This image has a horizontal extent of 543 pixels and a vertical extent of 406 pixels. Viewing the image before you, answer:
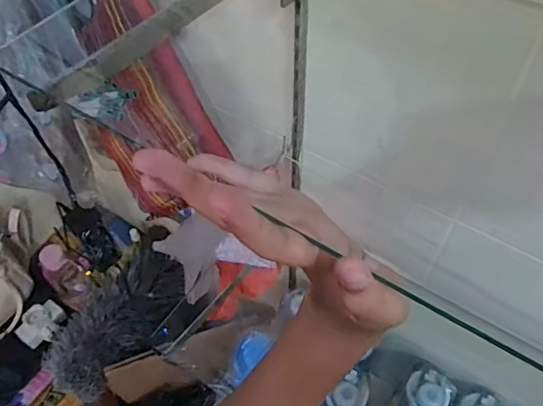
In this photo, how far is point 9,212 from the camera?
3.392ft

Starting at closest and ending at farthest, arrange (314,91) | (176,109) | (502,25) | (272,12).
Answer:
(502,25) < (272,12) < (314,91) < (176,109)

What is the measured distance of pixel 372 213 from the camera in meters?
0.64

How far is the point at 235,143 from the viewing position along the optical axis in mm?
681

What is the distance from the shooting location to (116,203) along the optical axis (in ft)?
3.81

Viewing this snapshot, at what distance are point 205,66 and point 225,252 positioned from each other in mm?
242

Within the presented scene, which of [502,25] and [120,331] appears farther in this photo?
[120,331]

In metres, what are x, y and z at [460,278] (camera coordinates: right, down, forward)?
(0.233, 0.094, 0.623)

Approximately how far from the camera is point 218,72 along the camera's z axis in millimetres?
587

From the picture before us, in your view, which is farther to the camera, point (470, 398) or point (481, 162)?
point (470, 398)

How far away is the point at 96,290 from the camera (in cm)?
105.8

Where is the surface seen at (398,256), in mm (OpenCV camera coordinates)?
(165, 70, 655)

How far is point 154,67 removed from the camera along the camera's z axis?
54.8 cm

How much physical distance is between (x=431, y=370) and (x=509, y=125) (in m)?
0.44

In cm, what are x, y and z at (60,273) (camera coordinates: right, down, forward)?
(-41.9, 14.1, 99.0)

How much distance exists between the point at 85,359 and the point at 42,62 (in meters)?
0.61

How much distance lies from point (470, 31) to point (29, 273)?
1017mm

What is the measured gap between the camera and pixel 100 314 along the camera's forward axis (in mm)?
995

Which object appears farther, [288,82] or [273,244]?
[288,82]

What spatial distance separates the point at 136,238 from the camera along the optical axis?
3.656 feet

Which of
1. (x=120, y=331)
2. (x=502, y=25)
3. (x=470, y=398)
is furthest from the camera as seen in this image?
(x=120, y=331)

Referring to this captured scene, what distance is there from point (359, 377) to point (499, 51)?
513mm

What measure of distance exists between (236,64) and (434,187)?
252 millimetres
